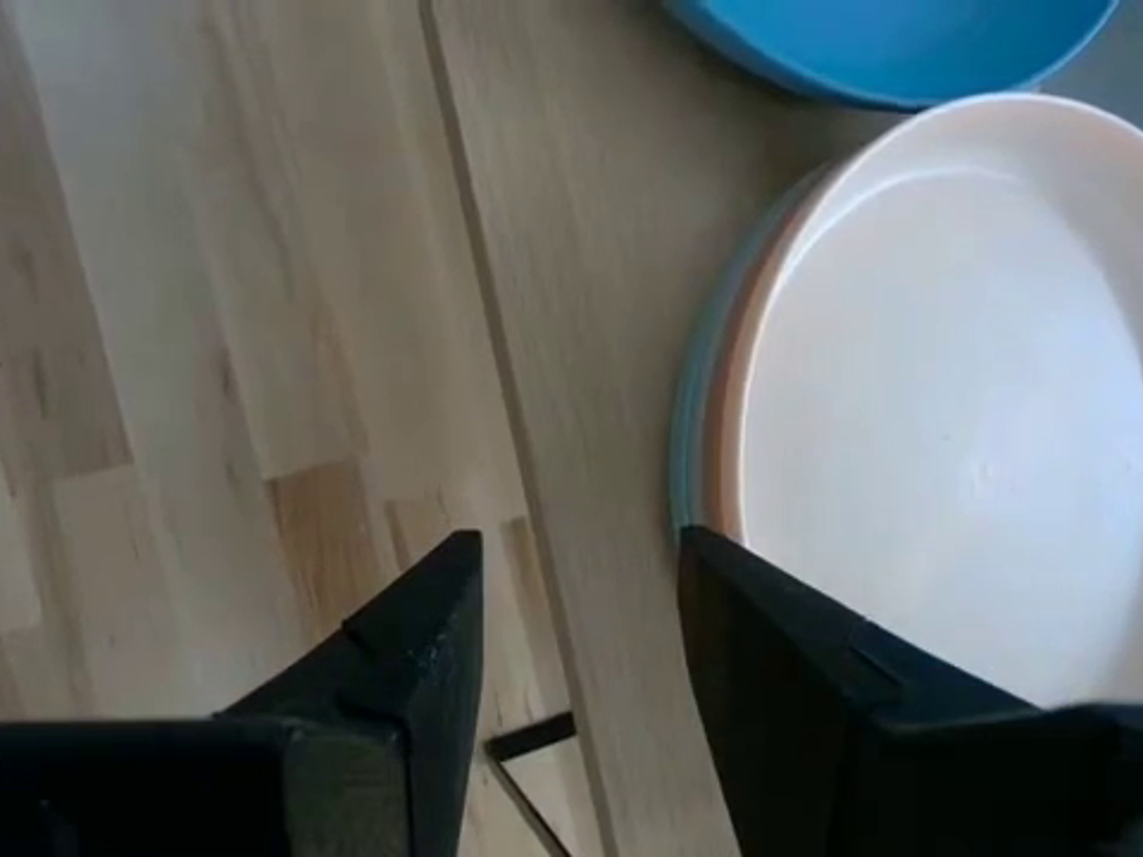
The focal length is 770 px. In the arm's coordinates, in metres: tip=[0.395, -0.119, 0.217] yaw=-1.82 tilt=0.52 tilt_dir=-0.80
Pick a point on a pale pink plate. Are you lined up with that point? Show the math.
Pale pink plate: at (998, 405)
Where the gripper would land: (385, 513)
Error right in the picture ≈ 0.148 m
Error up in the picture ≈ 0.032 m
Picture right, in the arm's axes = (cos(yaw), sin(yaw)) = (cos(-1.82), sin(-1.82)) = (-0.247, -0.969)
Picture up, in the arm's axes = (-sin(yaw), cos(yaw)) = (0.969, -0.247)
Move = error right * picture right + error up * picture up = 0.148 * (-0.247, -0.969) + 0.032 * (0.969, -0.247) = (-0.006, -0.151) m
New position = tip + move = (0.395, -0.119) + (-0.006, -0.151) = (0.389, -0.270) m
Length of the move = sqrt((-0.006)^2 + (-0.151)^2) = 0.151 m
Lined up (within 0.02 m)? 0.151 >= 0.02, so no
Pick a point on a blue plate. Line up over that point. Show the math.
Blue plate: at (879, 36)
Where the gripper would land: (385, 513)
Error right in the picture ≈ 0.113 m
Error up in the picture ≈ 0.134 m
Picture right, in the arm's axes = (cos(yaw), sin(yaw)) = (cos(-1.82), sin(-1.82)) = (-0.247, -0.969)
Picture up, in the arm's axes = (-sin(yaw), cos(yaw)) = (0.969, -0.247)
Move = error right * picture right + error up * picture up = 0.113 * (-0.247, -0.969) + 0.134 * (0.969, -0.247) = (0.102, -0.143) m
New position = tip + move = (0.395, -0.119) + (0.102, -0.143) = (0.497, -0.262) m
Length of the move = sqrt(0.102^2 + (-0.143)^2) = 0.176 m
Lined up before moving (within 0.02 m)? 0.176 >= 0.02, so no
